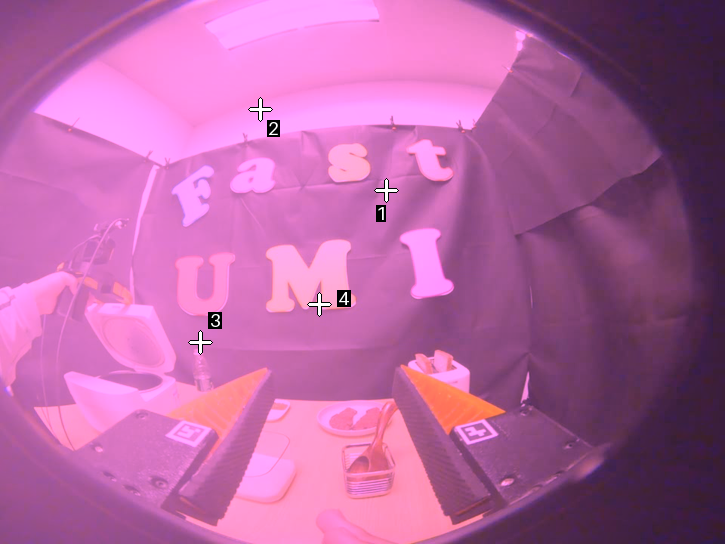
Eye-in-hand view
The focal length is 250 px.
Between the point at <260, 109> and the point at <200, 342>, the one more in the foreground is the point at <200, 342>.
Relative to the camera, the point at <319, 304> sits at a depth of 0.929 metres.
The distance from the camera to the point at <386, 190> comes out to 1.050 metres.
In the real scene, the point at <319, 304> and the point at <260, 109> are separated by 1.990 metres, point to point.
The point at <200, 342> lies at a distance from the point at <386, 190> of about 1.139 metres.
